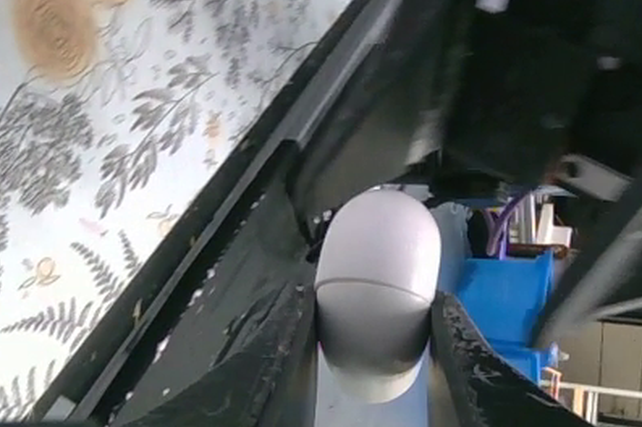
> Quick check: width of the smooth white earbud near x=379, y=253? I need it in millimeters. Roughly is fine.
22 millimeters
> Let me know the length of the smooth white earbud near x=379, y=253. I need it in millimeters. Roughly is fine.
42 millimeters
